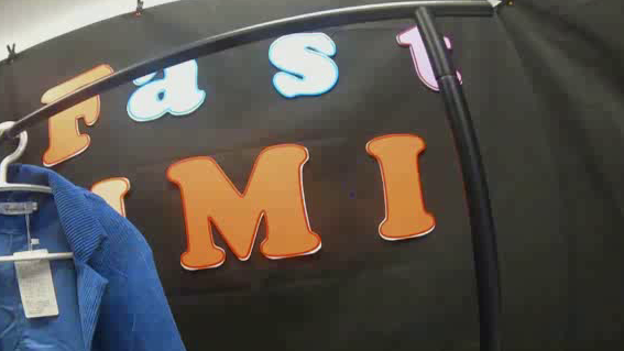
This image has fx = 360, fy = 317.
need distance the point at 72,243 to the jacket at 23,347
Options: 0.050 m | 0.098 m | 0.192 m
0.192 m
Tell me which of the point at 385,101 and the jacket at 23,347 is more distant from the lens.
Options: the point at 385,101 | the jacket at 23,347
the point at 385,101
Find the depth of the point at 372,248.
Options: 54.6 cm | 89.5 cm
89.5 cm
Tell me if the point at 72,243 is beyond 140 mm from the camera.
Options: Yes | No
Yes
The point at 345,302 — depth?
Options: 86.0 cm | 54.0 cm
86.0 cm
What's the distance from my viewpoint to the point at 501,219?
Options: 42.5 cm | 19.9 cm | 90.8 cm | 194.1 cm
90.8 cm
